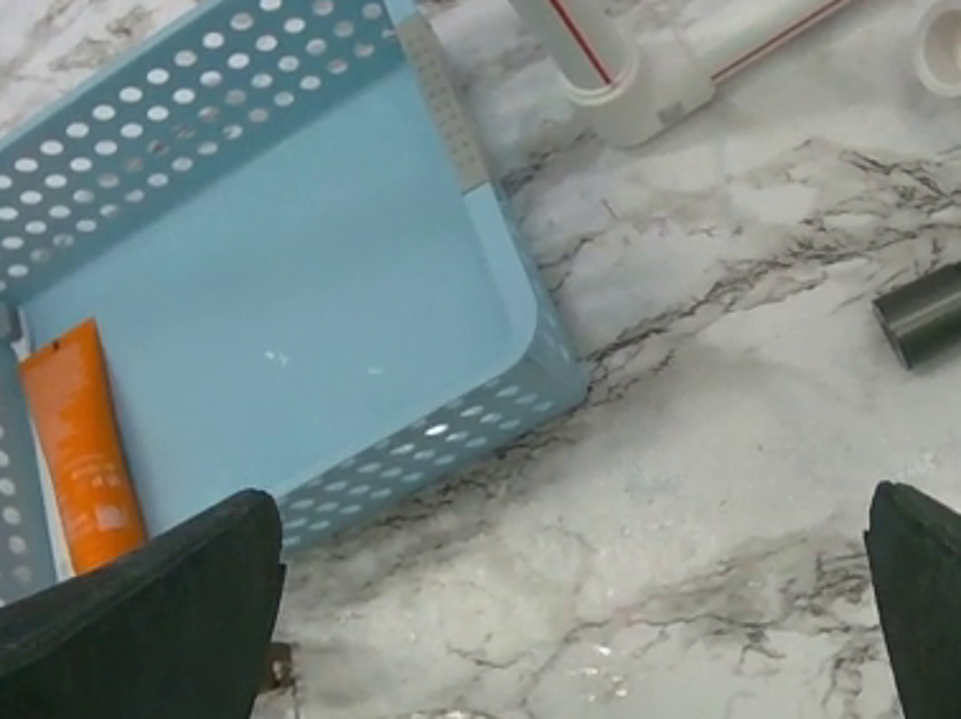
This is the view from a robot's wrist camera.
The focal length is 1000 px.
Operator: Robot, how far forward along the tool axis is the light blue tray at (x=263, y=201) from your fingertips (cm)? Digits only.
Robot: 29.0
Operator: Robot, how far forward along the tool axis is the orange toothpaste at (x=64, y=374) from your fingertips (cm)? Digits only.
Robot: 22.6
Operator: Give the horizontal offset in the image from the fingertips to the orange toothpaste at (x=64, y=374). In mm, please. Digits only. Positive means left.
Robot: +254
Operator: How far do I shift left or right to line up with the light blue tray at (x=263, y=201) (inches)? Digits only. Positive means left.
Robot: +6.3
